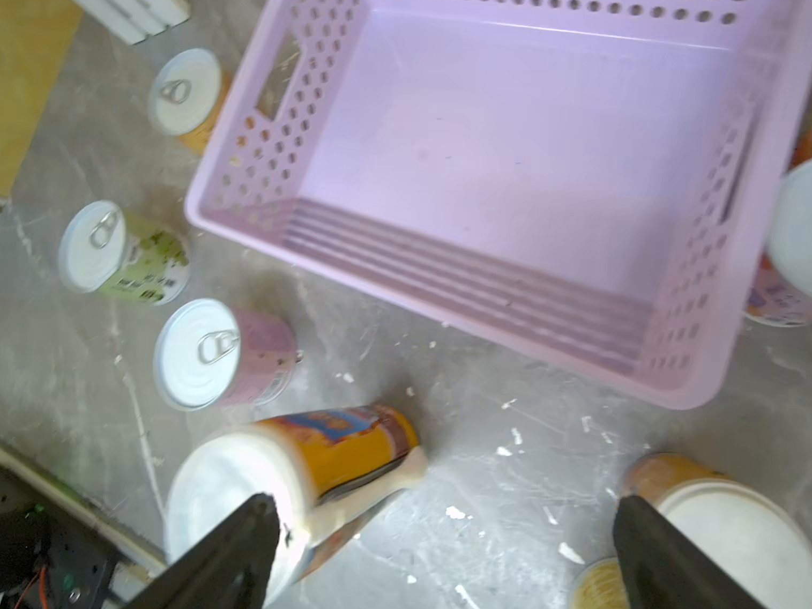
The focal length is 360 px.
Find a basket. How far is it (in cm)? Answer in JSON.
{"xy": [512, 155], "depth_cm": 29.2}
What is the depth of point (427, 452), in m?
0.27
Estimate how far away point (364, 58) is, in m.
0.35
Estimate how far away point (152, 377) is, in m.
0.35
